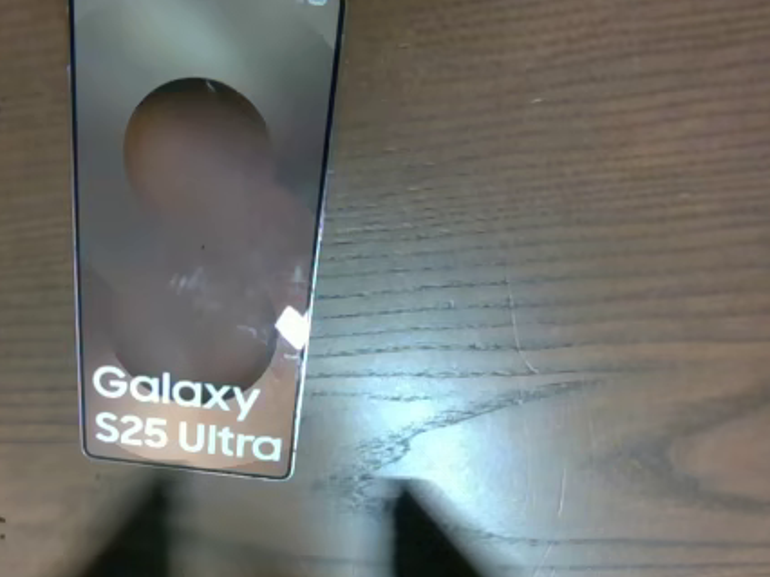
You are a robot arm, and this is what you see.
Question: Ignoring left-right and up-down, how far ahead of the fingers along the gripper's pointing direction is the phone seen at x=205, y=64?
Answer: Looks like 105 millimetres.

Question: Is the robot's tool lined up with the phone, allowing 34 millimetres of error? Yes or no?
Answer: No.

